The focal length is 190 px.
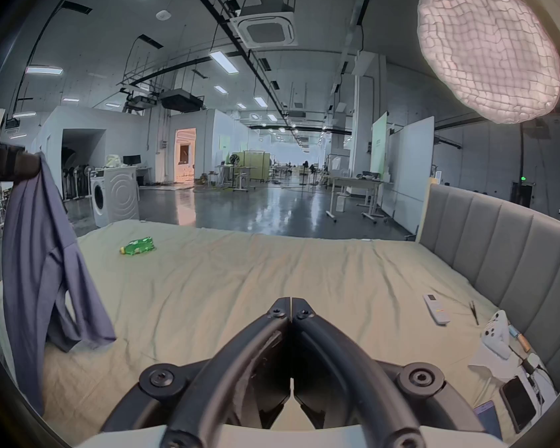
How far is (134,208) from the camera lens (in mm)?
2271

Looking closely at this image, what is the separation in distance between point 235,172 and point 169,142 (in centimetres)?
338.4

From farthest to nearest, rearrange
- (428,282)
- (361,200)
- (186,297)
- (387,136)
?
(361,200)
(387,136)
(428,282)
(186,297)

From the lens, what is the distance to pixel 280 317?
0.09 m

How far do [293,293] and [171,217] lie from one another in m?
3.13

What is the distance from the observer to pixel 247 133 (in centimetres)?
693.0

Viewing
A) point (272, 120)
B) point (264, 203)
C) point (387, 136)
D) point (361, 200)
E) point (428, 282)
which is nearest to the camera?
point (428, 282)

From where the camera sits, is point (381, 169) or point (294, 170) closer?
point (381, 169)

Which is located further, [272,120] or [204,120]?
[272,120]

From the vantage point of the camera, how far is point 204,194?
4.88m

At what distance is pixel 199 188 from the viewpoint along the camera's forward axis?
5886 millimetres

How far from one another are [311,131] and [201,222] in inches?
222.30

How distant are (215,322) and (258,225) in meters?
2.40

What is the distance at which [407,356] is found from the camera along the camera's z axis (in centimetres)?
28.2

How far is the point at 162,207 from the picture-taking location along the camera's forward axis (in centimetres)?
355.6

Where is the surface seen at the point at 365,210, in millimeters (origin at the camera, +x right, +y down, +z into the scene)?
(1890, -286, 3895)

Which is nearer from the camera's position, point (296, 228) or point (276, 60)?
point (296, 228)

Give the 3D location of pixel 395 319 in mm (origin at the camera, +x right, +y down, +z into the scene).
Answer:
(303, 257, 401)

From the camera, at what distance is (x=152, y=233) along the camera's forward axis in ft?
2.96

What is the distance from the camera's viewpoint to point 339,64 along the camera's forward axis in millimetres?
4401

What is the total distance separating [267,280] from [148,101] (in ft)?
26.41

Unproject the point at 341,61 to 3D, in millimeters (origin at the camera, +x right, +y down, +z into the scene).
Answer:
(1756, -4895, 4073)

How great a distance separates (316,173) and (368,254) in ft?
20.39
